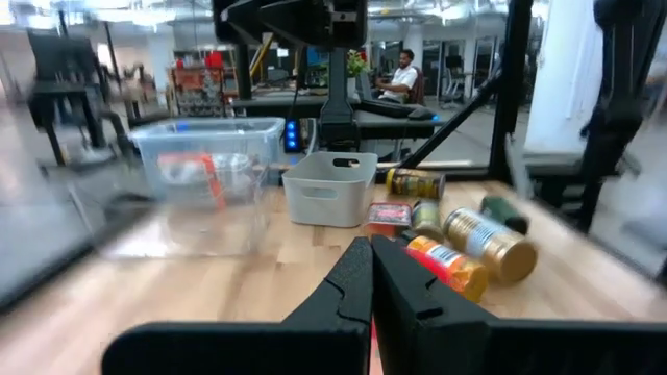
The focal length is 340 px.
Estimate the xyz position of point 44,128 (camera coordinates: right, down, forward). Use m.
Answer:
(-3.099, -0.661, 3.542)

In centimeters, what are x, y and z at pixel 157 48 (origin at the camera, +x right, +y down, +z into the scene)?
(-225.9, -180.4, 423.4)

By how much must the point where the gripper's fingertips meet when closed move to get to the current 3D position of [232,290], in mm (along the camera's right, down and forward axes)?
(-132, 98, 288)

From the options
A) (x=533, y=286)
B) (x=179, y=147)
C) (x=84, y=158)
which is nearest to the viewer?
(x=533, y=286)

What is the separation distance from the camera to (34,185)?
3.496 metres

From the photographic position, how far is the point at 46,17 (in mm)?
3813

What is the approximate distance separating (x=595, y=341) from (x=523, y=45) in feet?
2.557

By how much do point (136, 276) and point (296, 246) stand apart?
21.1cm

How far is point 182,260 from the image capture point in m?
0.460

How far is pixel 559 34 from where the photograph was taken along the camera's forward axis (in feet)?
10.536

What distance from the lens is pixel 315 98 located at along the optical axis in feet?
4.004

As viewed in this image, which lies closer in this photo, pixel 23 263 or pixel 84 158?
pixel 23 263

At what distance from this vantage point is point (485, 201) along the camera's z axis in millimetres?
508

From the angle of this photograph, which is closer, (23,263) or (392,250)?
(392,250)

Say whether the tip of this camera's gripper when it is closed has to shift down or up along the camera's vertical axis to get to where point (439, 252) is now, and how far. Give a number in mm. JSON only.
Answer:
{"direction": "down", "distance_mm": 51}

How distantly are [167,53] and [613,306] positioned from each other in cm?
498.6

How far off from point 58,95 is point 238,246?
4.276 meters

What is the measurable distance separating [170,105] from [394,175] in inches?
182.98

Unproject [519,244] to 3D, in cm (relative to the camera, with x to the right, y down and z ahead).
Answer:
(20.4, 5.9, 37.4)

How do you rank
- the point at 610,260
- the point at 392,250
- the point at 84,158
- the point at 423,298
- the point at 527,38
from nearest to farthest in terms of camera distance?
the point at 423,298
the point at 392,250
the point at 610,260
the point at 527,38
the point at 84,158

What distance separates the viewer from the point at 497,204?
18.79 inches

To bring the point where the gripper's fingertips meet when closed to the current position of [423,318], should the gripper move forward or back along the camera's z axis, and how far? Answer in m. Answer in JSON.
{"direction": "back", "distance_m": 0.051}

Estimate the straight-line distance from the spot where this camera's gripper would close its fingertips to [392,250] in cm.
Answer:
1.7

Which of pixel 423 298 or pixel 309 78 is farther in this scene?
pixel 309 78

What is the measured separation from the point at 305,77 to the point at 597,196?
1006 mm

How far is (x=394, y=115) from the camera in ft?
4.245

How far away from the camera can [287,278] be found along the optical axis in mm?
418
